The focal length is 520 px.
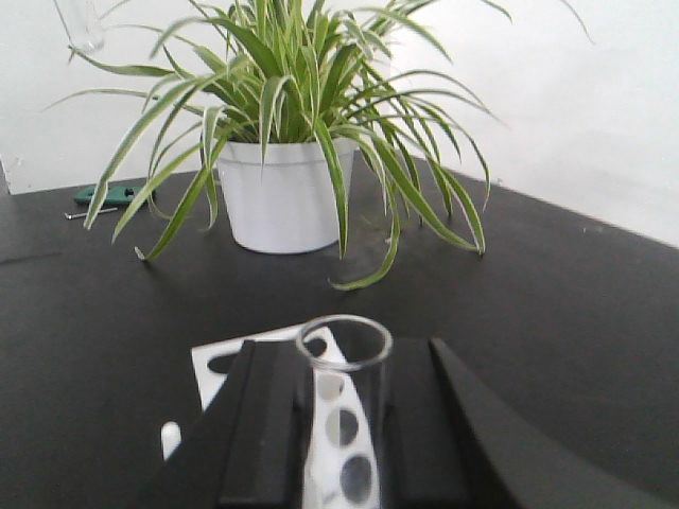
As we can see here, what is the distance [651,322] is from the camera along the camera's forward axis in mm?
470

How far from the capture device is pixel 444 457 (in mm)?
82

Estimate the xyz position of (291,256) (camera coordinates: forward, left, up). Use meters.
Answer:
(0.600, 0.056, -0.023)

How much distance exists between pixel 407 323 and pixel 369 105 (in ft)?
0.737

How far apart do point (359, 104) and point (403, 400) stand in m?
0.486

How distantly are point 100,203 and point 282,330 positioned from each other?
0.185 meters

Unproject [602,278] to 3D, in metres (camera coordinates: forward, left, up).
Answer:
(0.552, -0.273, -0.044)

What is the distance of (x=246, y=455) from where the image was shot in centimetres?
7.9

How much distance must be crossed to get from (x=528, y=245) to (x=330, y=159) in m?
0.323

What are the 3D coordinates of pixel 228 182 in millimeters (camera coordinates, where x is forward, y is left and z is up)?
(569, 121, 58)

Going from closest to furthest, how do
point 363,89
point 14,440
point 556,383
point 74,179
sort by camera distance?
1. point 14,440
2. point 556,383
3. point 363,89
4. point 74,179

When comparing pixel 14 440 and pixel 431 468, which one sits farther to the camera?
pixel 14 440

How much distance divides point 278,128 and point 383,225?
0.754 ft

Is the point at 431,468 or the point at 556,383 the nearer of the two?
the point at 431,468

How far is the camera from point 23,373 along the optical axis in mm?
408

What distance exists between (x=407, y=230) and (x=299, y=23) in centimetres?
29.0

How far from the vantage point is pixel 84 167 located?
86.0 cm

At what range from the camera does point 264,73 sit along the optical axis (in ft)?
1.530

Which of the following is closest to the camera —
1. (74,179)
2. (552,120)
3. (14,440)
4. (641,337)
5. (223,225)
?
(14,440)

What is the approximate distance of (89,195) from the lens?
2.584ft

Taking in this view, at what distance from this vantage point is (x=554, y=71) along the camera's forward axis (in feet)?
2.434

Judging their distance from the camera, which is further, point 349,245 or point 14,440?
point 349,245

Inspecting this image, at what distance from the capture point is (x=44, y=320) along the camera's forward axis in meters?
0.482
